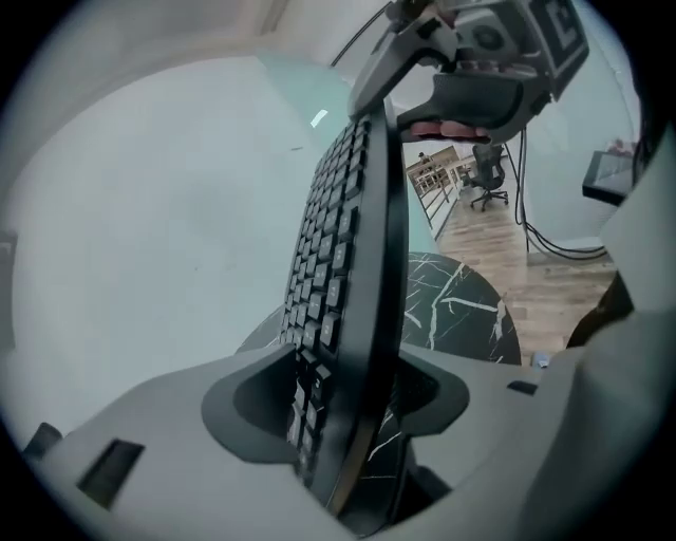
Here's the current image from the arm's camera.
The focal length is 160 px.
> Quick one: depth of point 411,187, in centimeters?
Somewhere near 124.7 cm.
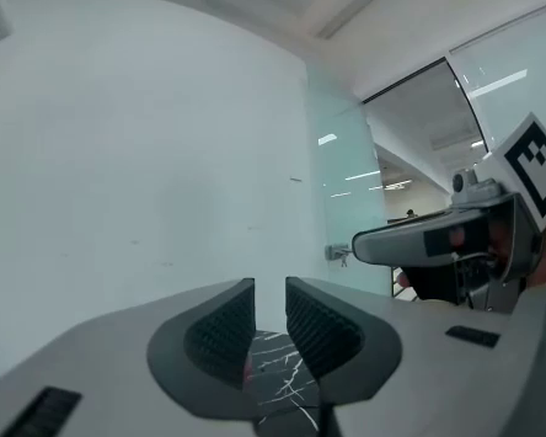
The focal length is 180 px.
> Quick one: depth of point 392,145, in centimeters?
Somewhere near 246.2 cm.
